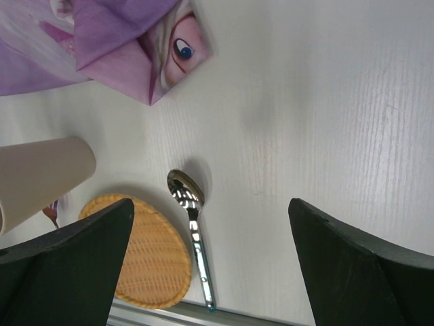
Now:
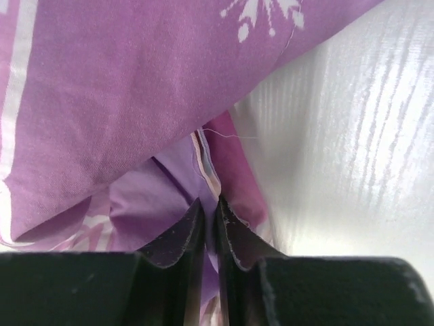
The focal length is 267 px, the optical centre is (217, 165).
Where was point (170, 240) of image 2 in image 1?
on the gripper
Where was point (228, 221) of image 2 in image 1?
on the gripper
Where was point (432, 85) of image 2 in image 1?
out of view
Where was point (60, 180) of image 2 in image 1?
out of view
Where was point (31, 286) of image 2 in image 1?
on the gripper
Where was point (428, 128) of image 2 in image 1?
out of view
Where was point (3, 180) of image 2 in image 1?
out of view
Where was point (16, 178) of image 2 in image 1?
out of view
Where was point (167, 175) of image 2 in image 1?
out of view
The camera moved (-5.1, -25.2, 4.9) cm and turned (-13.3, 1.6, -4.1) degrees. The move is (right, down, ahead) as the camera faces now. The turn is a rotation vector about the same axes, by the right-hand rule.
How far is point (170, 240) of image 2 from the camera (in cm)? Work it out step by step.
In image 1: it moves with the camera, so can't triangulate
Depth ≈ 8.6 cm
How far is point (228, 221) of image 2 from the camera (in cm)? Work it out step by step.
In image 1: it moves with the camera, so can't triangulate
Depth ≈ 10.6 cm
